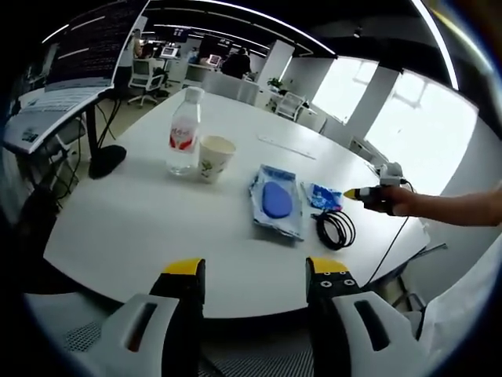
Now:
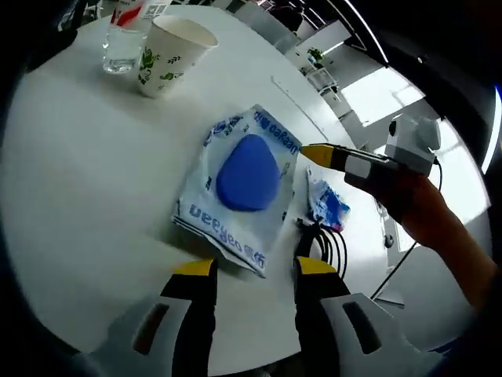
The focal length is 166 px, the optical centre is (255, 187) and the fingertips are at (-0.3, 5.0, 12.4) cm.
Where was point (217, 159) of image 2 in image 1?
[259, 200]
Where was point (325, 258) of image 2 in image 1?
[340, 230]
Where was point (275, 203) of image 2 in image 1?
[294, 209]
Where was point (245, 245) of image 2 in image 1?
[288, 229]
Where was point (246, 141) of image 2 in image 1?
[266, 187]
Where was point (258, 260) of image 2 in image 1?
[297, 234]
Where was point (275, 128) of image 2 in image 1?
[277, 173]
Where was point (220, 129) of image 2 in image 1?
[252, 186]
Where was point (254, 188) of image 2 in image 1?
[282, 206]
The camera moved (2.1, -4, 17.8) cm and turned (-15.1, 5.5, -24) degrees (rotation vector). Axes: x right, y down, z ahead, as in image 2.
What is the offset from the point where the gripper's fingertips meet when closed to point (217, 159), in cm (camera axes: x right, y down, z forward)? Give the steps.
Same point in image 1: (259, 200)
Lens distortion: small
Corrected for the turn = (259, 200) rotated by (15.1, -5.5, 24) degrees = (247, 154)
Parallax in x = 247 - 217 = 30 px
Pixels from centre = 247 - 255 = -8 px
Depth = (focal length * move right - pixels from centre * move ahead) / parallax = (166 * 2.1 - (-8) * 17.8) / 30 = (348.6 - (-142.4)) / 30 = 491 / 30 = 16.4 cm
Right of the camera ~ -3.9 cm
Down from the camera ~ -2.9 cm
Offset = (right, down, depth) - fingertips = (-3.9, -2.9, 16.4) - (-0.3, 5.0, 12.4) = (-3.6, -7.9, 4.0) cm
Between the fingers? no
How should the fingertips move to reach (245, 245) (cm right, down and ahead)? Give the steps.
Same point in image 1: (288, 229)
Lens distortion: small
Corrected for the turn = (288, 229) rotated by (15.1, -5.5, 24) degrees = (261, 191)
Parallax in y = 191 - 245 = -54 px
Pixels from centre = 191 - 187 = 4 px
Depth = (focal length * move down - pixels from centre * move ahead) / parallax = (166 * (-4) - 4 * 17.8) / (-54) = (-664 - 71.2) / (-54) = -735.2 / (-54) = 13.6 cm
Right of the camera ~ -0.9 cm
Down from the camera ~ 5.0 cm
Offset = (right, down, depth) - fingertips = (-0.9, 5.0, 13.6) - (-0.3, 5.0, 12.4) = (-0.6, 0.0, 1.2) cm
Between the fingers? maybe
